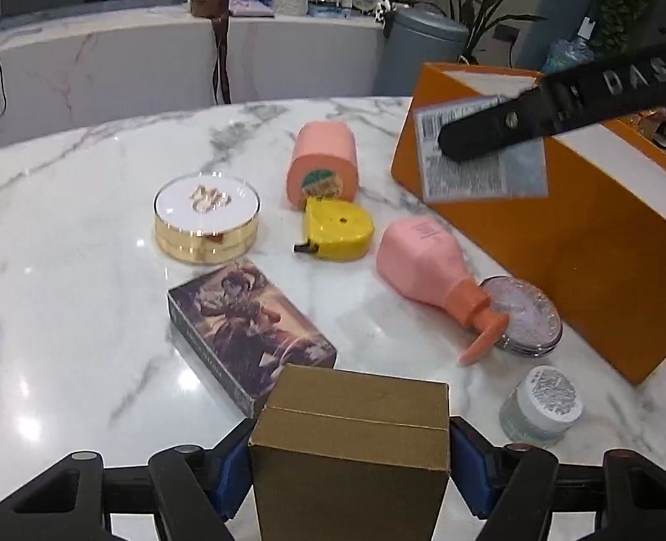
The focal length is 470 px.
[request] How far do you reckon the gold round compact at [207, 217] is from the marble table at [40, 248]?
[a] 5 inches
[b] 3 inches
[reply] [a]
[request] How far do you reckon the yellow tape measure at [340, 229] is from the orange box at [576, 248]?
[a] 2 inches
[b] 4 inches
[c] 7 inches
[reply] [c]
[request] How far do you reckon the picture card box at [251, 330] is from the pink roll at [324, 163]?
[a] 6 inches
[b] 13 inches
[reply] [a]
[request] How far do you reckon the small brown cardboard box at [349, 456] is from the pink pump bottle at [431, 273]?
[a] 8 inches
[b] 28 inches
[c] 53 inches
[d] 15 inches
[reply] [a]
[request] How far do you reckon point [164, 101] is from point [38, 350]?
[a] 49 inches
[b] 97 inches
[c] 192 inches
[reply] [a]
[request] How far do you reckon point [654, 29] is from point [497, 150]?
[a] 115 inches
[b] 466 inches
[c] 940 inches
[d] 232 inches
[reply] [a]
